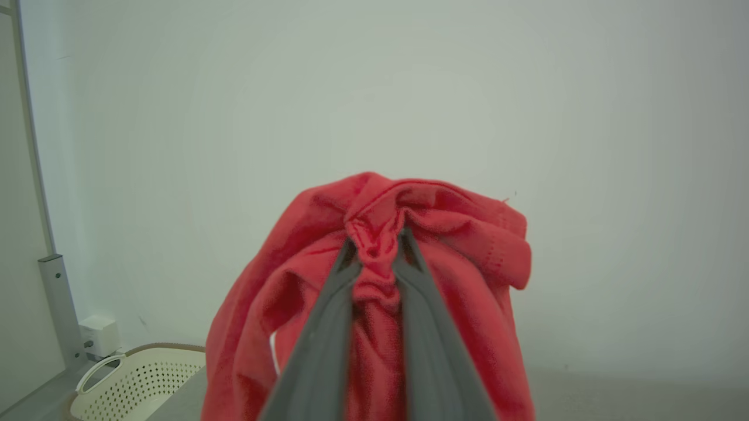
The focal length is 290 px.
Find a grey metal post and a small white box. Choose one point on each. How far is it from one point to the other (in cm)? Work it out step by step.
Grey metal post: pixel (55, 293), depth ≈ 54.8 cm
Small white box: pixel (98, 334), depth ≈ 63.3 cm
Gap across the image ≈ 12.2 cm
Depth gap = 63.3 - 54.8 = 8.5 cm
Distance = sqrt(gap across the image^2 + depth gap^2) = sqrt(12.2^2 + 8.5^2) = 14.9 cm
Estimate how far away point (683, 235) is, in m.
0.42
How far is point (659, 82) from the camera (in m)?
0.41
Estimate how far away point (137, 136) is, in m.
0.58
